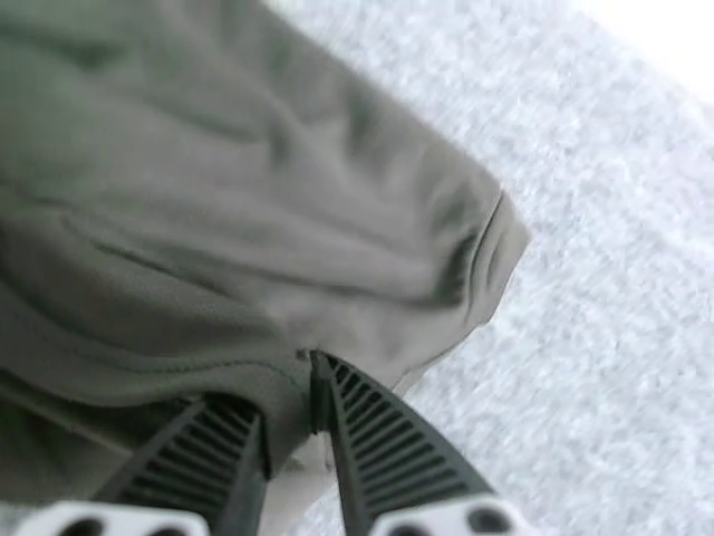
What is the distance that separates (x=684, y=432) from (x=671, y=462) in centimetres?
2.0

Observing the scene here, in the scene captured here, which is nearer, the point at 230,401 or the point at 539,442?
the point at 230,401

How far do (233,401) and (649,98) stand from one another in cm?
35.9

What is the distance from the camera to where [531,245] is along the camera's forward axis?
25.1cm

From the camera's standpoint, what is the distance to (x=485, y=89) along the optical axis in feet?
0.917

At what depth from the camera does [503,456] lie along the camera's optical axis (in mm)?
202

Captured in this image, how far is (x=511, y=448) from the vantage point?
205mm

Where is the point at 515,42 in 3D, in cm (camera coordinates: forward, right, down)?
(30.8, 10.0, -13.2)

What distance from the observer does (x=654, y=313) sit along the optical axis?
26.9cm

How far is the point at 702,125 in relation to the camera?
1.185 feet

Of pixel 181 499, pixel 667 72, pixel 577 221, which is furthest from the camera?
pixel 667 72

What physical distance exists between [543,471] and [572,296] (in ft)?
0.282

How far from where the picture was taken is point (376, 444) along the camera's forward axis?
9.3cm

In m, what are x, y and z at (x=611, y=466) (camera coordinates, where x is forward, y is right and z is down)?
(0.223, 0.115, 0.089)

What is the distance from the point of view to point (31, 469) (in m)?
0.130

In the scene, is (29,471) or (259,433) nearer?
(259,433)

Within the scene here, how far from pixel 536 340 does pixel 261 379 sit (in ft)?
0.515

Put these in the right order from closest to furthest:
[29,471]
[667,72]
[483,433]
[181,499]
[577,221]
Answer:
[181,499] < [29,471] < [483,433] < [577,221] < [667,72]

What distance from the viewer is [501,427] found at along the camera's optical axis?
20.7cm

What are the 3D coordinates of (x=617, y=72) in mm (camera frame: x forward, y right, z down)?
(342, 179, -127)

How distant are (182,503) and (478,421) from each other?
14.8cm

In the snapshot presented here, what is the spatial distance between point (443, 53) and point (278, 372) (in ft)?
0.726
